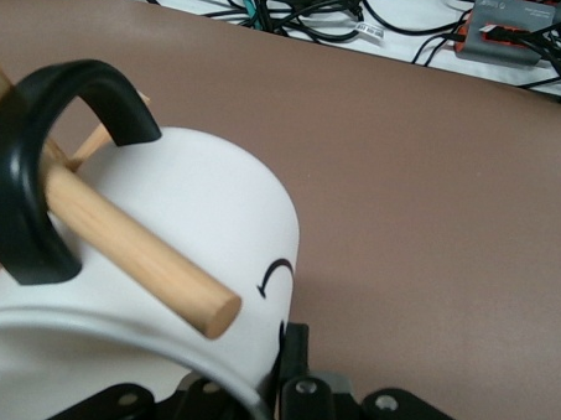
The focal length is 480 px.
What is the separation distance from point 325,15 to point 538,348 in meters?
0.404

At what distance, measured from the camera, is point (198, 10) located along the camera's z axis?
0.503 meters

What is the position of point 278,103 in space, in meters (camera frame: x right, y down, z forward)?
(-0.002, -0.106, 0.475)

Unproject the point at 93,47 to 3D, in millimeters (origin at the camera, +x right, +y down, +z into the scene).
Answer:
(-181, -157, 464)

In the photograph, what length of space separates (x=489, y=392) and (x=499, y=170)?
8.55 inches

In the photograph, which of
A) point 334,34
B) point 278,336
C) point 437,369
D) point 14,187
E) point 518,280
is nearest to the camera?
point 14,187

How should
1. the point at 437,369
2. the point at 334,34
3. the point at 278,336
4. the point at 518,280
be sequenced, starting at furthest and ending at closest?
1. the point at 334,34
2. the point at 518,280
3. the point at 437,369
4. the point at 278,336

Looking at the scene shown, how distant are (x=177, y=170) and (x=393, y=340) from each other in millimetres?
340

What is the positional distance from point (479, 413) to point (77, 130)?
1.445 feet

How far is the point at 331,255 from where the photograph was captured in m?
0.443

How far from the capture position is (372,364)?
1.386 feet

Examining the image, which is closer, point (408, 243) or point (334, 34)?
point (408, 243)

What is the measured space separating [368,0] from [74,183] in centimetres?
50.3

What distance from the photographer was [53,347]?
166 millimetres

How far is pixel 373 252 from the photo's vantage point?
44.9cm

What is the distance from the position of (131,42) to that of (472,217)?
0.379 meters

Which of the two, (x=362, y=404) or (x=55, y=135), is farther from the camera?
(x=55, y=135)

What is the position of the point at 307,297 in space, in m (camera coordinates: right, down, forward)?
(0.025, 0.078, 0.430)

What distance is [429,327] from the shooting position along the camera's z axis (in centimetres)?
43.7

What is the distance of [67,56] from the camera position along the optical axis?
45.9cm

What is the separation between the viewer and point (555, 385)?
1.437ft

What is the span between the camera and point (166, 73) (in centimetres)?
46.7

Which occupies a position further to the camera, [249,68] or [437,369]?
[249,68]
